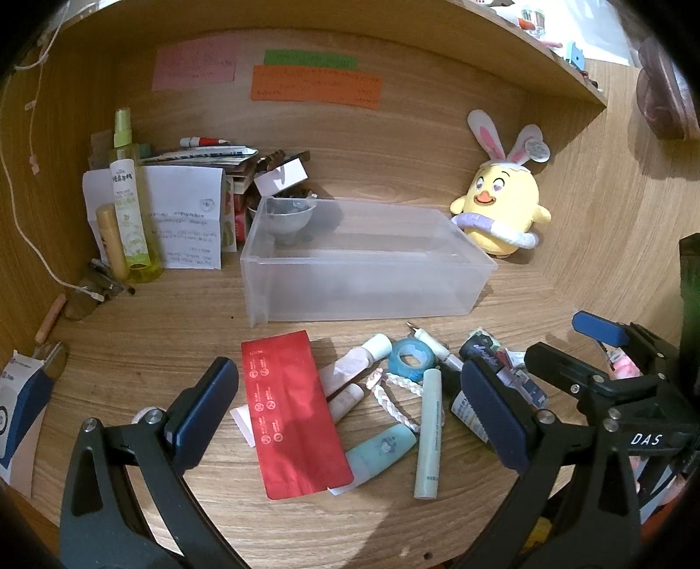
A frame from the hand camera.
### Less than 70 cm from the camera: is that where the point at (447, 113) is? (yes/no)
Yes

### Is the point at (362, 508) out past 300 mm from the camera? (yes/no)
No

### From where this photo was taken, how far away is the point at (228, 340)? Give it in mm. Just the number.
232

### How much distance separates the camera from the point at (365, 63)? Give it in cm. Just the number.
32.9

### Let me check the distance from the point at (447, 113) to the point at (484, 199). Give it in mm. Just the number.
177

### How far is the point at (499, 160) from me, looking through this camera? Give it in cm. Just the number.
40.5

